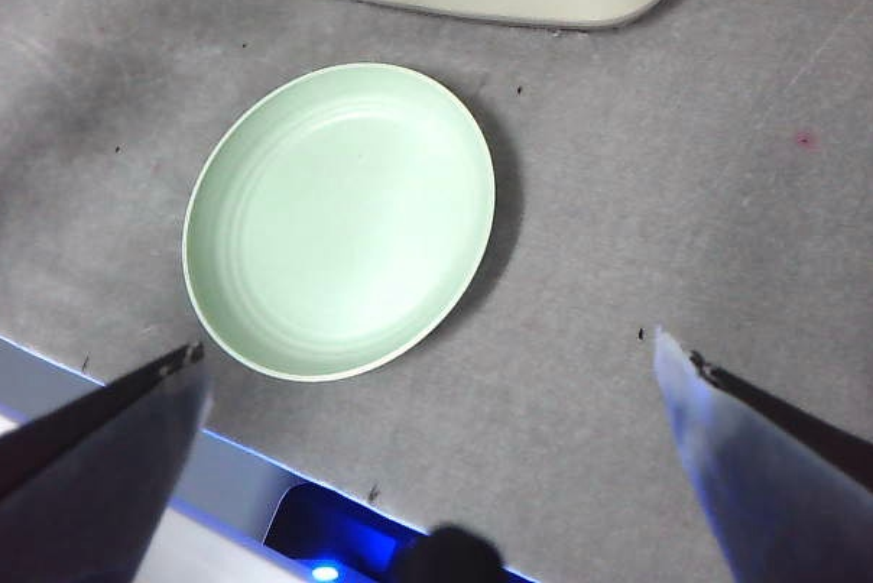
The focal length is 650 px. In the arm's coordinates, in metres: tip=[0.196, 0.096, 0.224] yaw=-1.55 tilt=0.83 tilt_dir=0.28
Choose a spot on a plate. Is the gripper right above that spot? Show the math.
Plate: pixel (338, 220)
Going straight down, the gripper lands at: (552, 458)
Offset right in the image ≈ -0.119 m
Offset up in the image ≈ 0.139 m
Image right, in the arm's axes = (cos(yaw), sin(yaw)) = (cos(-1.55), sin(-1.55)) = (0.021, -1.000)
Image up, in the arm's axes = (-sin(yaw), cos(yaw)) = (1.000, 0.021)
Move = offset right * image right + offset up * image up = -0.119 * (0.021, -1.000) + 0.139 * (1.000, 0.021) = (0.137, 0.122) m
Goal = tip + move = (0.196, 0.096) + (0.137, 0.122) = (0.333, 0.218) m
Length of the move = sqrt(0.137^2 + 0.122^2) = 0.183 m
Lined up (within 0.02 m)? 0.183 >= 0.02, so no
